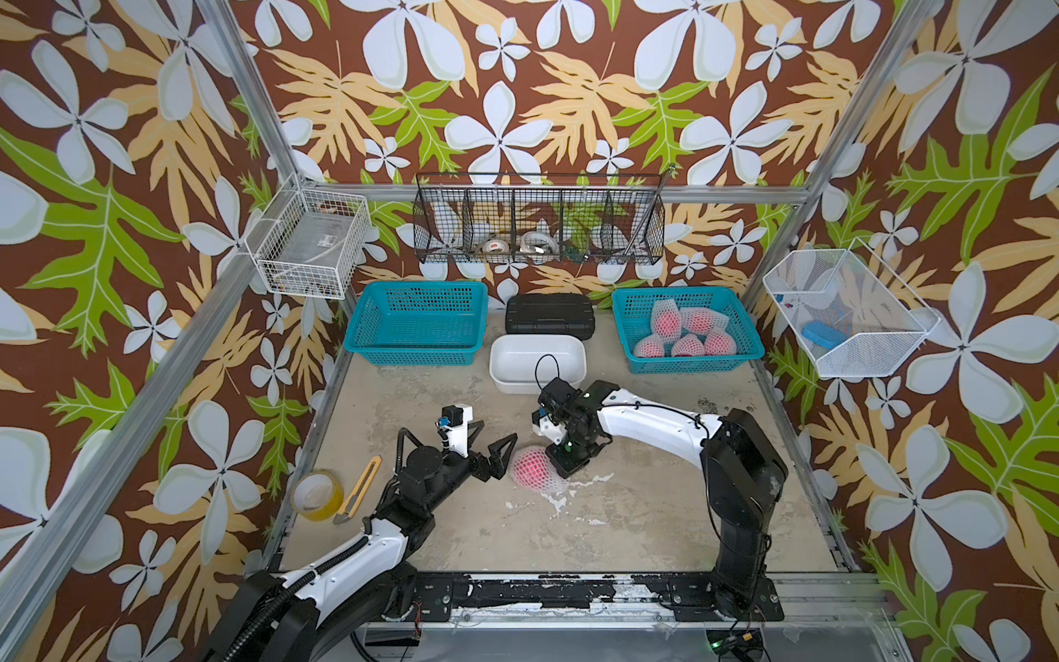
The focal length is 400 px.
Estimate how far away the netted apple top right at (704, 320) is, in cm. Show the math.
Edges: (679, 320), (729, 320)
True span ≈ 13.7 cm
Span in the image = 729 − 679 = 50 px
Distance from the camera = focal length × true span / span in the image = 400 × 13.7 / 50 = 109.6 cm
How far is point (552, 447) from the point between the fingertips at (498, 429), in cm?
11.4
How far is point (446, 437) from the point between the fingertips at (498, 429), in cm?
13.6
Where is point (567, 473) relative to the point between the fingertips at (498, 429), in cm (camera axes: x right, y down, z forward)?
13.3, 7.3, -4.8
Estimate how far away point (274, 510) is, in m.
0.898
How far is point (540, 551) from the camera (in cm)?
81.5
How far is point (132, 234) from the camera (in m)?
0.554
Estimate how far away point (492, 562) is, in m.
0.809
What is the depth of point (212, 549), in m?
0.698
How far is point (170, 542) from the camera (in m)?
0.616
